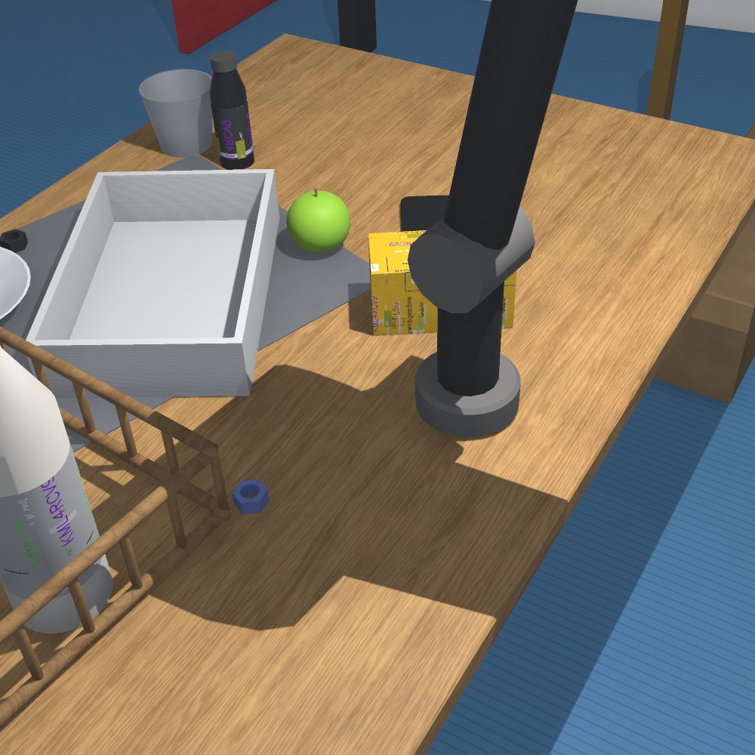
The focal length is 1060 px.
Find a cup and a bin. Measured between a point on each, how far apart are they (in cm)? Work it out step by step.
Cup: at (182, 118), depth ≈ 127.8 cm
Bin: at (164, 284), depth ≈ 111.4 cm
Difference in the image plane ≈ 21.6 cm
Depth difference = 127.8 − 111.4 = 16.4 cm
Distance = √(difference in the image plane² + depth difference²) = √(21.6² + 16.4²) = 27.1 cm
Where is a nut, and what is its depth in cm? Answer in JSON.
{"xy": [13, 240], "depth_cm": 116.7}
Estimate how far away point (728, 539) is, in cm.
172.3
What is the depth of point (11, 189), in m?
2.63
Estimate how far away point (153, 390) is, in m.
0.98
